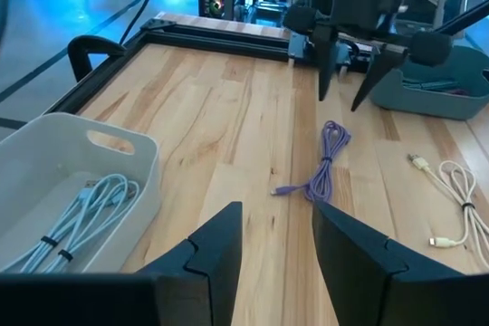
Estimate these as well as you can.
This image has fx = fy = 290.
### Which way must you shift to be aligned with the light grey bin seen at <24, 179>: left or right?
Left

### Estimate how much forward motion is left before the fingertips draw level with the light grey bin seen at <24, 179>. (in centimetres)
17.8 cm

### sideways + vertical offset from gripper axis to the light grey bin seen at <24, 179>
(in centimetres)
Left: 24.5 cm / down: 6.0 cm

